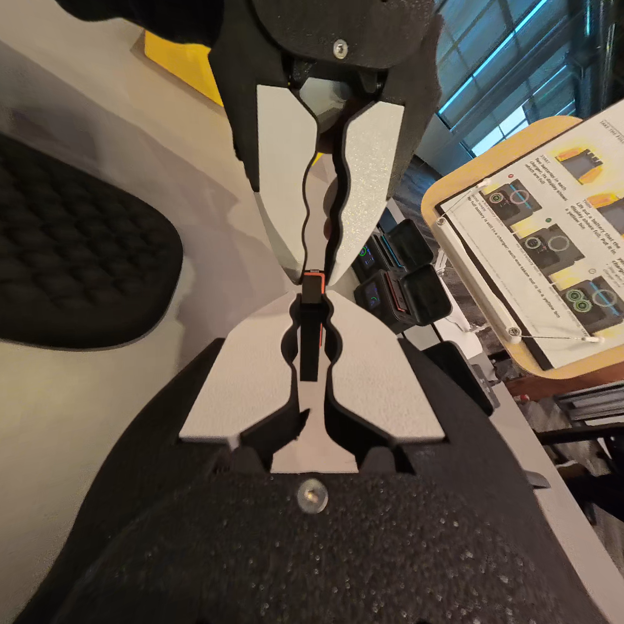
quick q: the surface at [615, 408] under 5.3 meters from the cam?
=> Yes
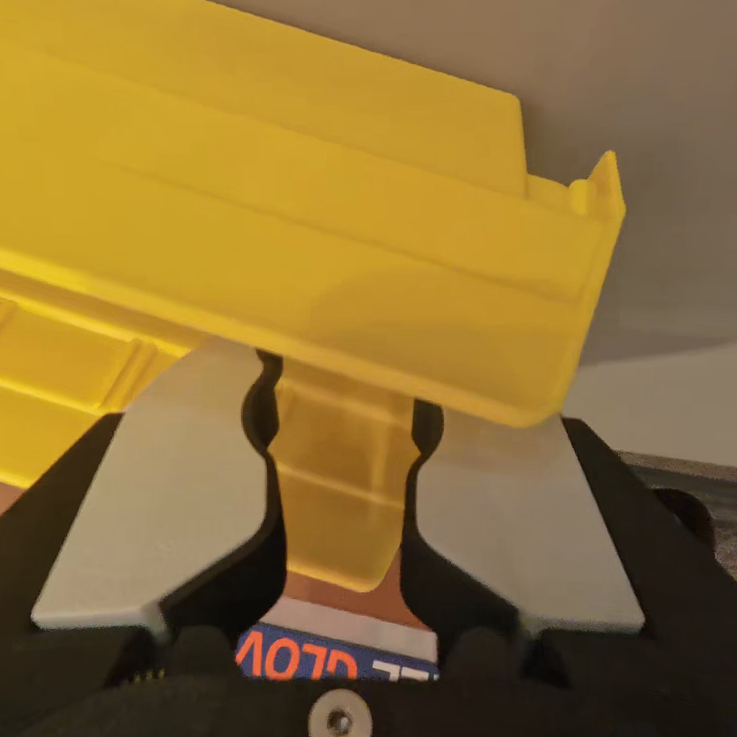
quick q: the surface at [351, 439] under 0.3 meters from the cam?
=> Yes
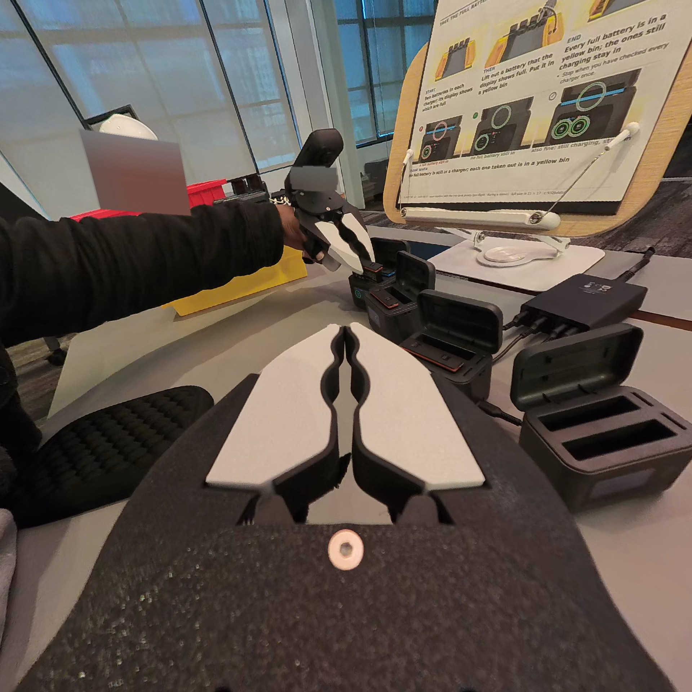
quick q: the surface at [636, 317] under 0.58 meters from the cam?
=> Yes
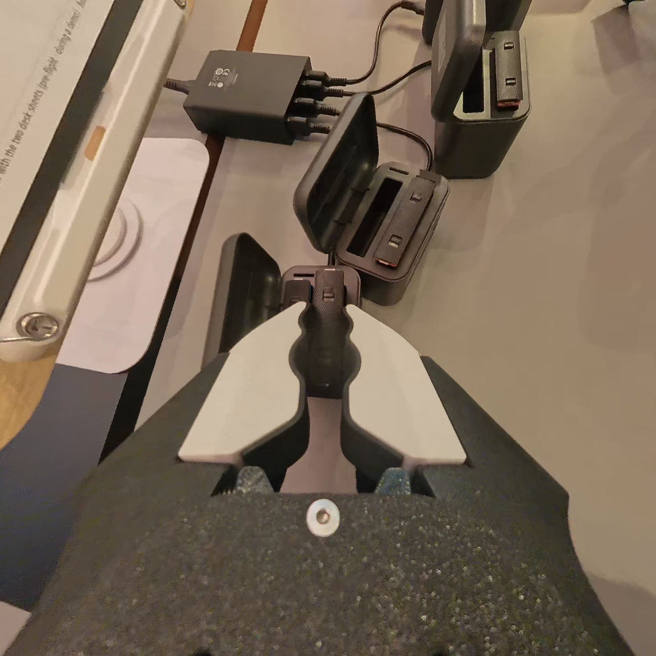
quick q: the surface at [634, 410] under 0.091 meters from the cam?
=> No
